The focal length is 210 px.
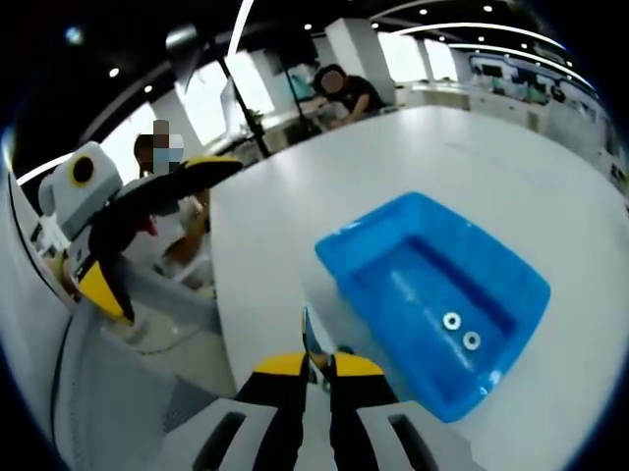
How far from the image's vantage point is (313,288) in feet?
0.704

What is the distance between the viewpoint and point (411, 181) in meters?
0.303

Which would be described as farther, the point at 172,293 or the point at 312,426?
the point at 172,293

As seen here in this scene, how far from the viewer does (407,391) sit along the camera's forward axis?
117 mm

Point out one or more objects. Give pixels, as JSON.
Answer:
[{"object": "tweezers", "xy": [308, 339]}]

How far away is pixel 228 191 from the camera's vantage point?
1.803 ft

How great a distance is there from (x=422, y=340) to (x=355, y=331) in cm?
5.8

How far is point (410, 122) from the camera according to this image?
57.8 cm

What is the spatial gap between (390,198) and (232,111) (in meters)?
0.739

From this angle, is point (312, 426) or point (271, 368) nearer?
point (271, 368)

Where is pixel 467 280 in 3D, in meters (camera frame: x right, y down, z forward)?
(0.139, 0.026, 0.155)

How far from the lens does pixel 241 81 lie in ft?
8.661

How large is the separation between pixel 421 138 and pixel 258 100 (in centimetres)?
380.1

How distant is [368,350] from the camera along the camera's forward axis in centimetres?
15.1

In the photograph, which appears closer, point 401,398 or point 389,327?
point 401,398

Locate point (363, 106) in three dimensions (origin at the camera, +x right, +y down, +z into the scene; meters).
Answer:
(0.383, -1.198, 1.380)

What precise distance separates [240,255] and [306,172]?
0.847 feet

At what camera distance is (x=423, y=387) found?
8.3 cm
